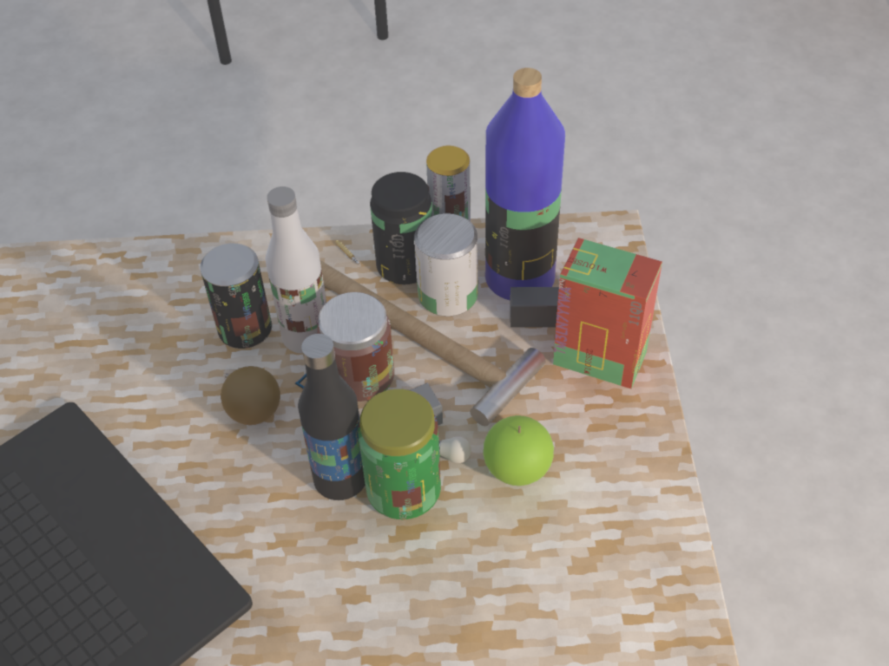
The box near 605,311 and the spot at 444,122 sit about 1.43 meters from each other.
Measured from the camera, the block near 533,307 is 1.38 meters away.
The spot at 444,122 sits 2.61 meters from the camera.
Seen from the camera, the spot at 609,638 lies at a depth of 1.15 meters.
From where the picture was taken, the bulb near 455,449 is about 1.27 meters away.
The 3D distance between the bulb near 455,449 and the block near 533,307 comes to 0.21 meters.
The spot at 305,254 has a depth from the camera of 1.28 meters.
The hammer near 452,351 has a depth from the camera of 1.36 meters.
